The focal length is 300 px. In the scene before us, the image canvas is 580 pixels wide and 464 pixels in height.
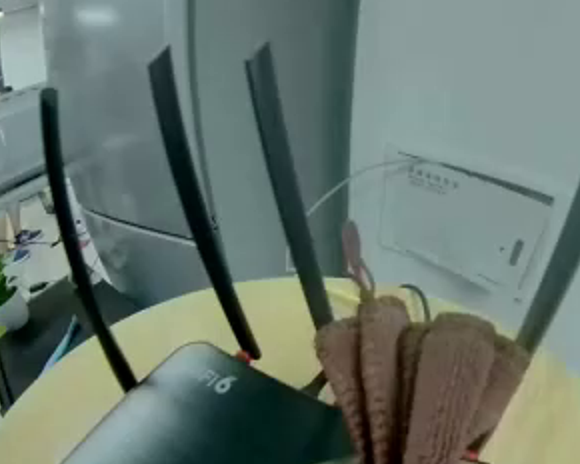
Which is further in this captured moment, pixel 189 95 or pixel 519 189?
pixel 189 95

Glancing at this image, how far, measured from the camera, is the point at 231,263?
1.987 ft

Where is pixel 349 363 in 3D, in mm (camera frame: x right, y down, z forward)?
(17, 41, 89)

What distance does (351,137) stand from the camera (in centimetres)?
61.5

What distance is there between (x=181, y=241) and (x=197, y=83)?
24.8cm

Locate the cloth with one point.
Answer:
(419, 383)

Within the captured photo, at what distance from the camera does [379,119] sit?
1.804 ft

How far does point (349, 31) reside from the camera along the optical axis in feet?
1.818

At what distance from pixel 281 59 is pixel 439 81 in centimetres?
30.4

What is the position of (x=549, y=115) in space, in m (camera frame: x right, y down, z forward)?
(0.339, -0.192, 0.322)

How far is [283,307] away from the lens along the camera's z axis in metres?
0.308

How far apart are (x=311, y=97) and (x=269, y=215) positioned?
0.932ft

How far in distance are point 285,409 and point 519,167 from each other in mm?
460

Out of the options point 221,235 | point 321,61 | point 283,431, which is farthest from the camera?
point 321,61

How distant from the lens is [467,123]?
42.4 cm

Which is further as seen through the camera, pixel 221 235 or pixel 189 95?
pixel 221 235

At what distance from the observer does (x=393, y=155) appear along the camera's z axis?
548mm

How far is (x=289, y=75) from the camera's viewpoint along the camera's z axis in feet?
2.055
